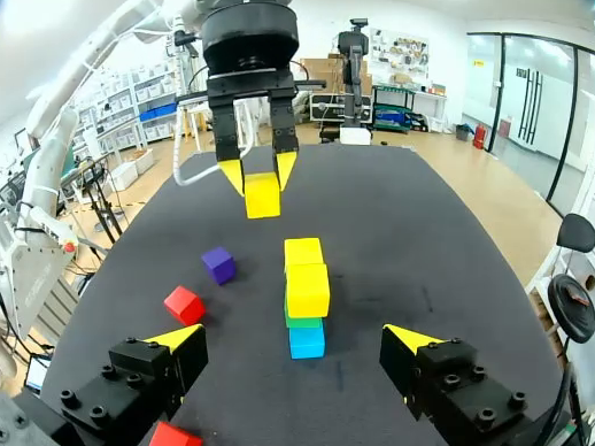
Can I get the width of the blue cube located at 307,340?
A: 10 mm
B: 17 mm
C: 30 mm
C

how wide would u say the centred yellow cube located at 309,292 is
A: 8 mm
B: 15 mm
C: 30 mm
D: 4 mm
C

